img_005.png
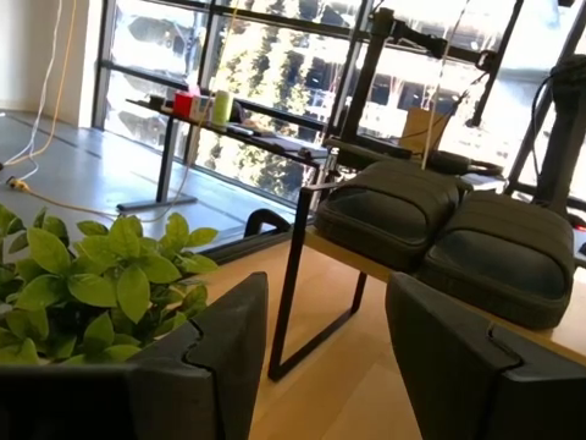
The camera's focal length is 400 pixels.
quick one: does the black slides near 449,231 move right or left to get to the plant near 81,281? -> left
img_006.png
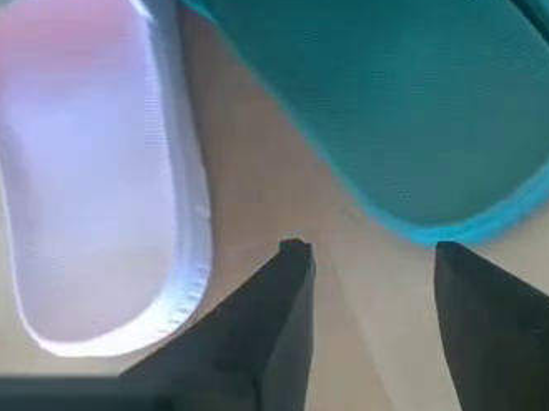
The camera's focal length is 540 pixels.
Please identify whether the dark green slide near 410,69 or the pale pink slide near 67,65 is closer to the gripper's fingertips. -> dark green slide
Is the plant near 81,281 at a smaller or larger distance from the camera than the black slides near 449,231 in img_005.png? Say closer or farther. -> closer
